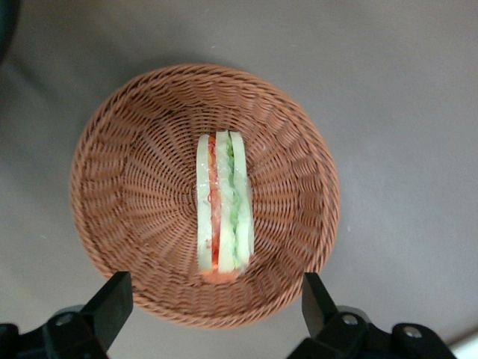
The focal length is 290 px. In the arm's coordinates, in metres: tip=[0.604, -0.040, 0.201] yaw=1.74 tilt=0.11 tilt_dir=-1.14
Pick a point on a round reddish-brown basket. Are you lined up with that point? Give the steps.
Round reddish-brown basket: pixel (133, 172)
Where the gripper would land: (237, 221)
Offset right in the image: about -0.137 m
Offset up in the image: about 0.029 m
Image right, in the arm's axes = (cos(yaw), sin(yaw)) = (cos(1.74), sin(1.74)) = (-0.168, 0.986)
Image up, in the arm's axes = (-sin(yaw), cos(yaw)) = (-0.986, -0.168)
Move = offset right * image right + offset up * image up = -0.137 * (-0.168, 0.986) + 0.029 * (-0.986, -0.168) = (-0.006, -0.140) m
New position = tip + move = (0.604, -0.040) + (-0.006, -0.140) = (0.598, -0.180) m
Length of the move = sqrt((-0.006)^2 + (-0.140)^2) = 0.140 m
Lined up (within 0.02 m)? 0.140 >= 0.02, so no
